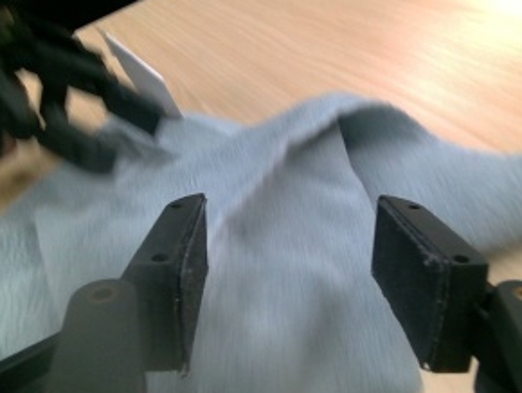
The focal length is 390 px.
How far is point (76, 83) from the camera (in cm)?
24.2
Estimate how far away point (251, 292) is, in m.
0.184
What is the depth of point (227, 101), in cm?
31.8
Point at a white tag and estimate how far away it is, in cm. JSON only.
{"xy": [146, 80], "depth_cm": 28.5}
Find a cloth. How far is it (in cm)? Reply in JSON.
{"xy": [303, 354], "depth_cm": 17.1}
